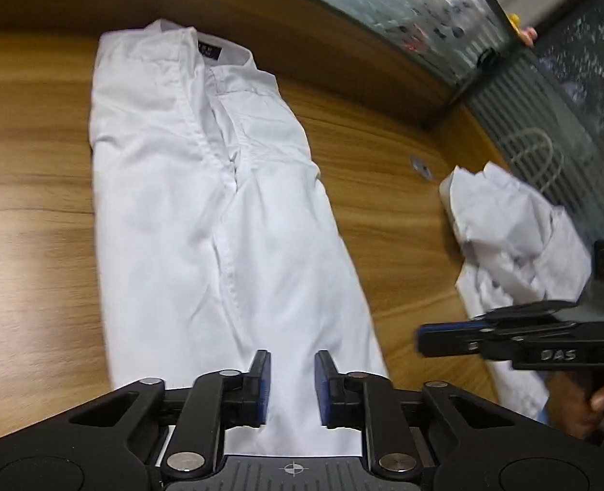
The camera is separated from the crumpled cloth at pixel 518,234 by 54.5 cm.
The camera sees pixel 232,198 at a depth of 27.7 cm.
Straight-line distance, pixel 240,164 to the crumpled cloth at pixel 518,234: 49.5 cm.
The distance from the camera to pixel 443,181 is 69.3 cm.
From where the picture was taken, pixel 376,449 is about 5.9 cm away.
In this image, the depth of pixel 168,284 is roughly 22.1 cm.
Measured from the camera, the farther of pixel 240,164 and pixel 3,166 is pixel 240,164.
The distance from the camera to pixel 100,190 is 22.8 cm.
